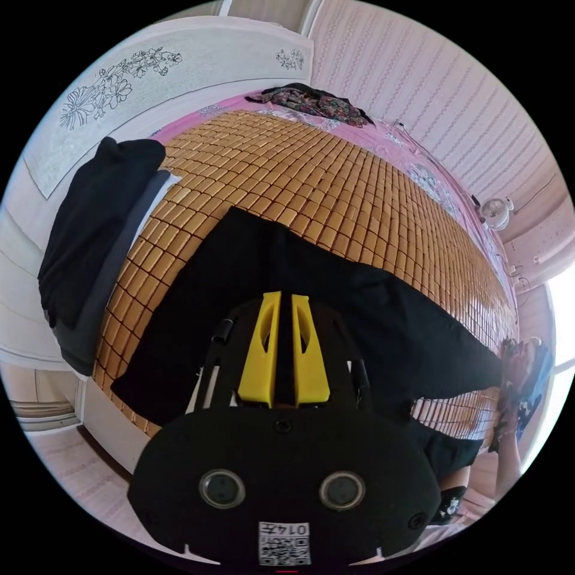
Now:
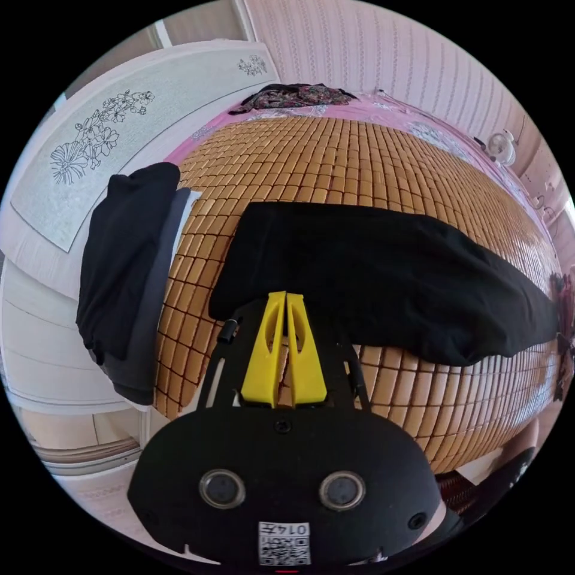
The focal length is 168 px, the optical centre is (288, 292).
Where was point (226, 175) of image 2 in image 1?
[211, 166]
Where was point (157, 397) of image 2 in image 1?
[97, 370]
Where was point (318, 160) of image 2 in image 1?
[303, 178]
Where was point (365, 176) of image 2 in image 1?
[340, 208]
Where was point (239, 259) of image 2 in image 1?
[192, 260]
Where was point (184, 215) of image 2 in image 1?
[157, 197]
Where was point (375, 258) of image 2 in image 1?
[316, 292]
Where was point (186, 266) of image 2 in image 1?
[145, 252]
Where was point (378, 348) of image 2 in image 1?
hidden
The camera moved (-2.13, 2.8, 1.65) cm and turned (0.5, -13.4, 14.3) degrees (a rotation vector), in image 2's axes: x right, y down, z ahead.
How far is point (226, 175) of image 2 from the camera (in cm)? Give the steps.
Match in image 1: (211, 166)
Lens distortion: too large to triangulate
Estimated depth ≈ 28.5 cm
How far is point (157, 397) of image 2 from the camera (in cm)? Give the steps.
Match in image 1: (97, 370)
Lens distortion: too large to triangulate
Estimated depth ≈ 16.8 cm
